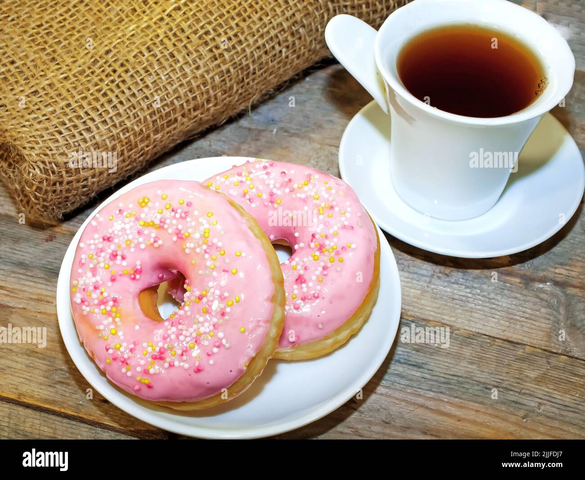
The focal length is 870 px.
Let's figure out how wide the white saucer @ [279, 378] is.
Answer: Just about 5.4 in.
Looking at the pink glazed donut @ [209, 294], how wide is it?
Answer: My estimate is 3.7 in.
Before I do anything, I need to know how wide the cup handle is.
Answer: 0.7 in or so.
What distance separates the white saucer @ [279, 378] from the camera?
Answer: The depth is 14.9 in.
